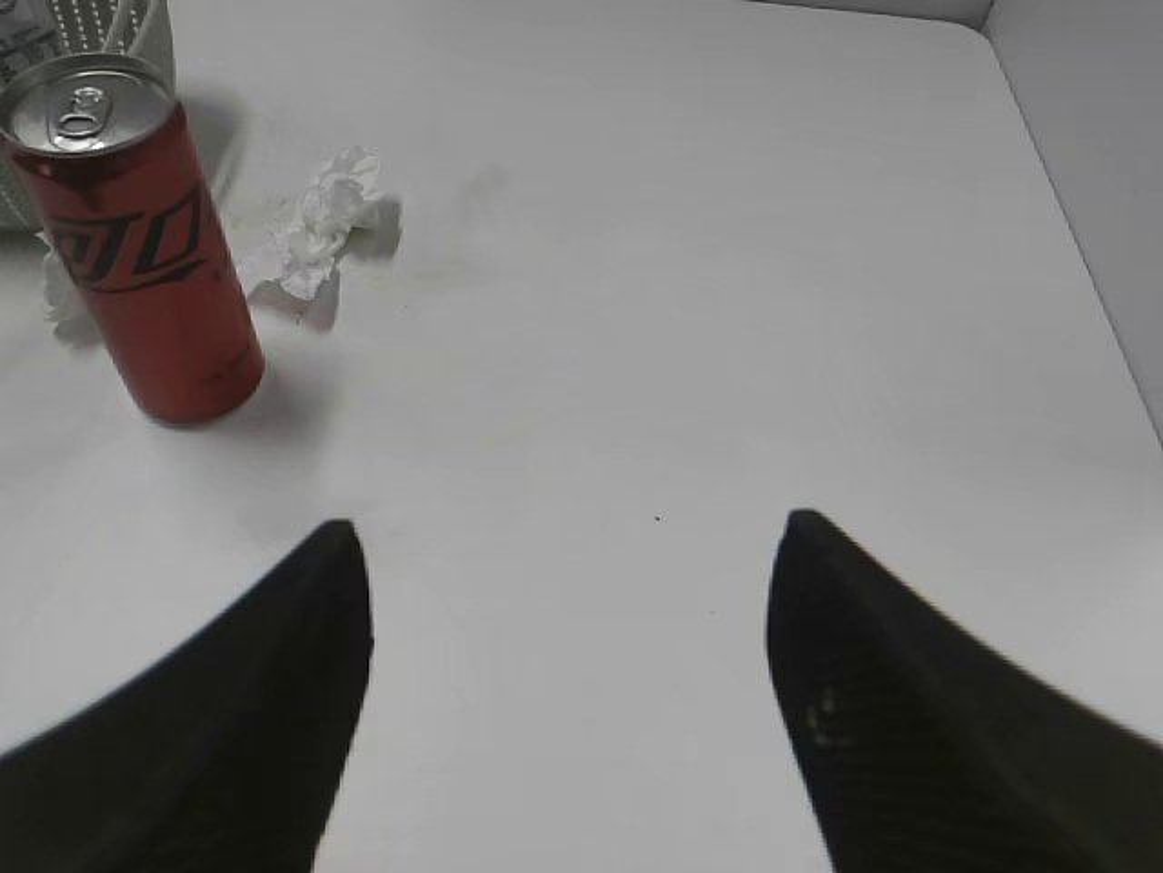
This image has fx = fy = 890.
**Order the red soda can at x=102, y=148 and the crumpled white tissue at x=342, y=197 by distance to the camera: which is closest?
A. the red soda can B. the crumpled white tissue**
A

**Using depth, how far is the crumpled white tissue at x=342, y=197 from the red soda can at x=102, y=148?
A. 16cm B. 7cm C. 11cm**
A

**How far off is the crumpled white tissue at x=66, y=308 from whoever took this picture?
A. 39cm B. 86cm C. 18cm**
A

